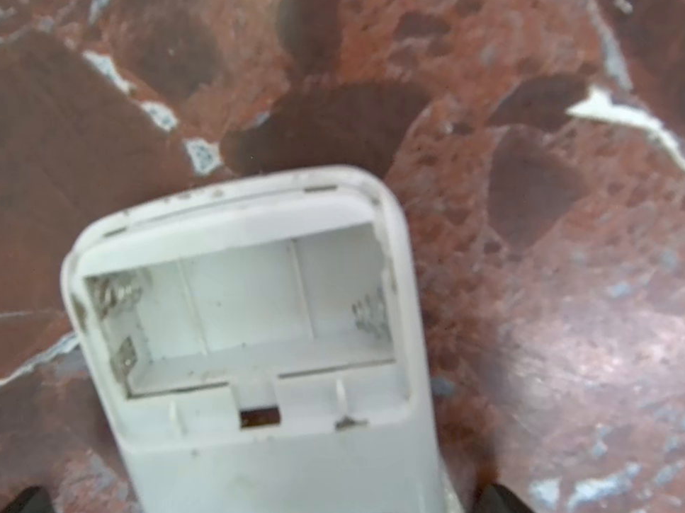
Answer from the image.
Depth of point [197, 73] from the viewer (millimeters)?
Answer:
The camera sees point [197, 73] at a depth of 74 mm.
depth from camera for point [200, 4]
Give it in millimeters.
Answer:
The distance from the camera to point [200, 4] is 71 mm.
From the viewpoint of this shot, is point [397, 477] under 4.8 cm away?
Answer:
nope
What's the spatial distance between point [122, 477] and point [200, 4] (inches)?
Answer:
Point [200, 4] lies at a distance from point [122, 477] of about 4 in.
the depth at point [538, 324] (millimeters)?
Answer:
The estimated depth of point [538, 324] from the camera is 90 mm.
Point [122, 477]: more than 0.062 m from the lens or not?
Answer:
yep
